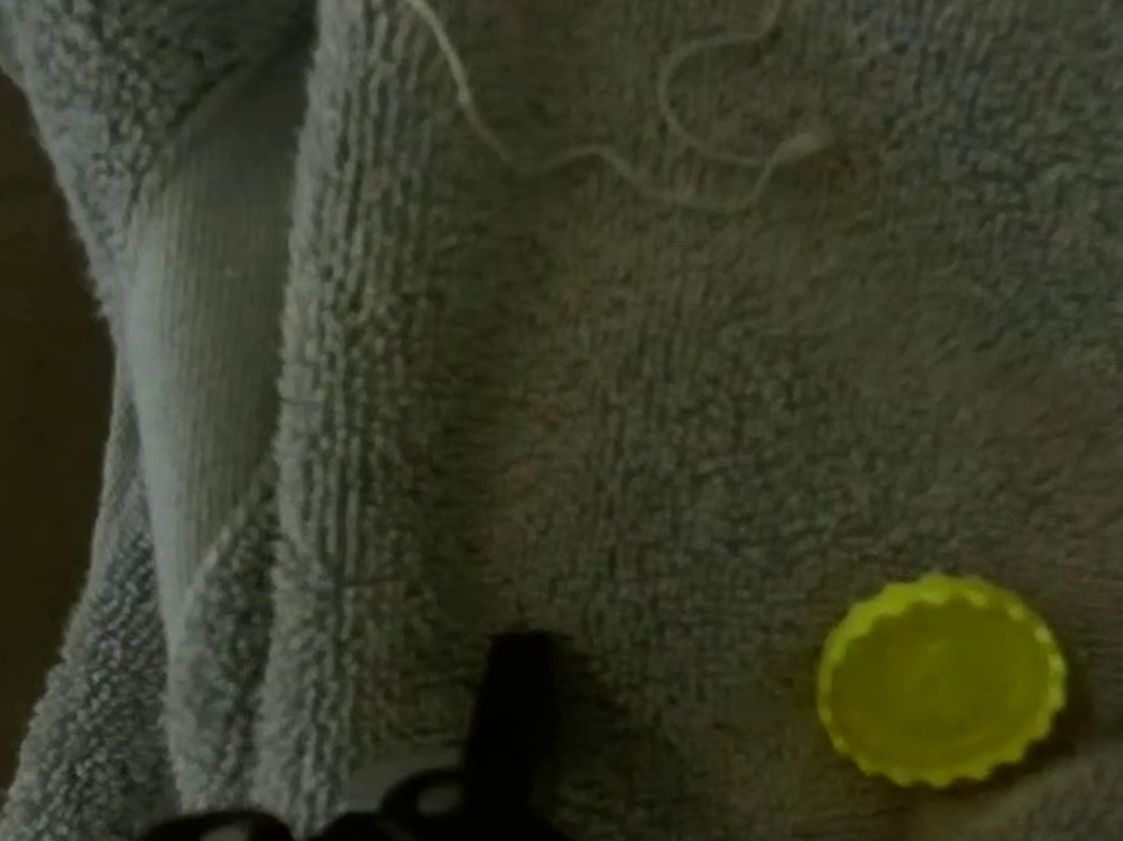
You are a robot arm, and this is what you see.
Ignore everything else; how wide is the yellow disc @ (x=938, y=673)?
Approx. 3.0 centimetres.
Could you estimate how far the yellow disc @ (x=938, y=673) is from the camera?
Approx. 15.3 centimetres.
